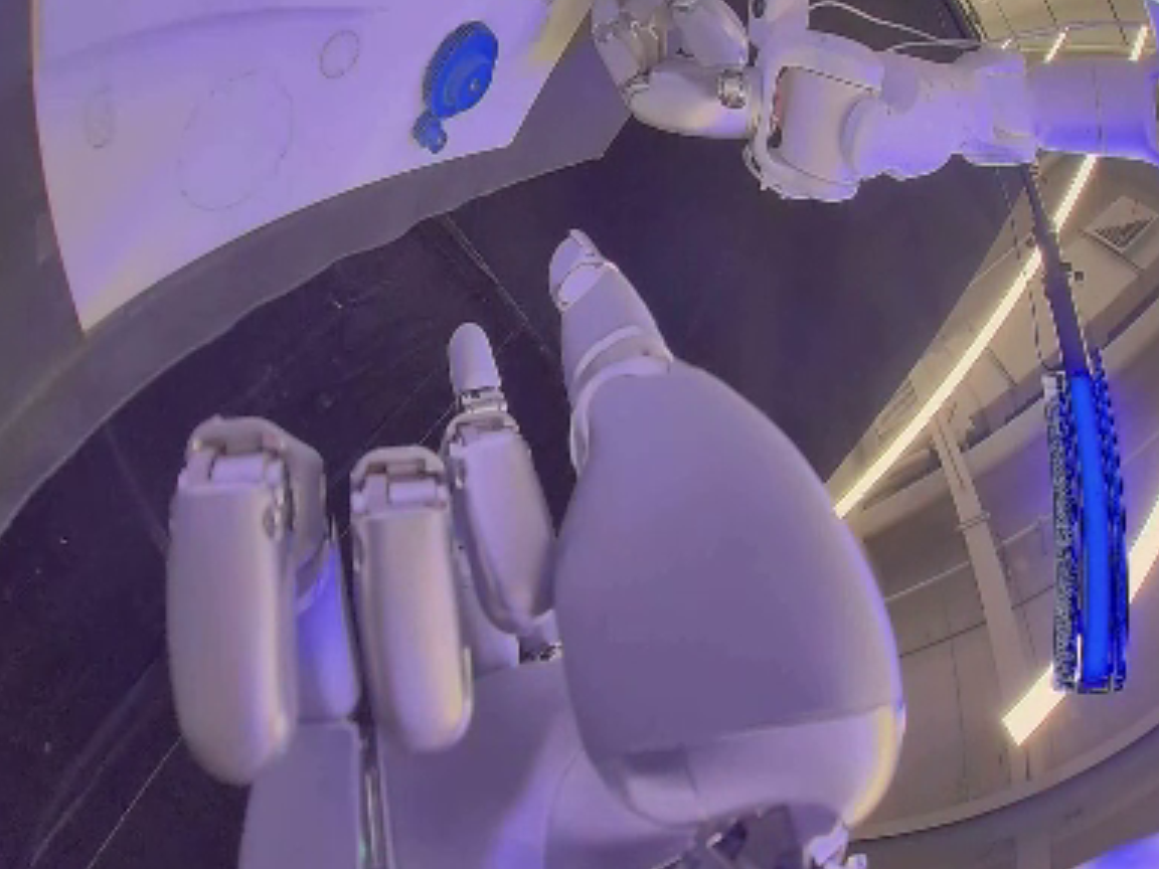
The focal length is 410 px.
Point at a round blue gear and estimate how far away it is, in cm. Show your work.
Position in the image: (457, 76)
Edges: (437, 117), (483, 25)
Size in pixels = √((483 - 437)² + (117 - 25)²) = 103 px
True size ≈ 5.9 cm
Depth = focal length · true size / size in pixels = 410 · 5.9 / 103 = 23.5 cm
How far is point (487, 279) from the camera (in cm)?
85.2
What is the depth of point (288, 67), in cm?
13.1
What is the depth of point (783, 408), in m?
1.127
